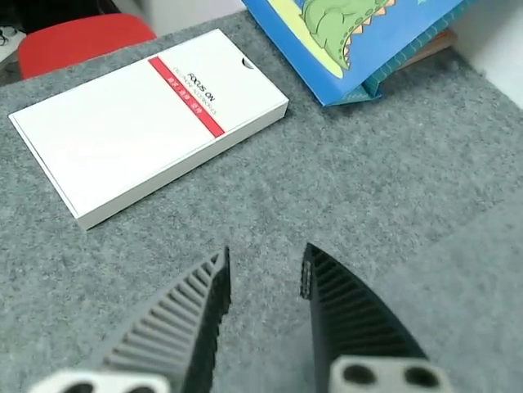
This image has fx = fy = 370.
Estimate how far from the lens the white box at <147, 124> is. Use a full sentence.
From where the picture was taken, the white box at <147, 124> is about 26.7cm away.
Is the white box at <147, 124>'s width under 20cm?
Yes
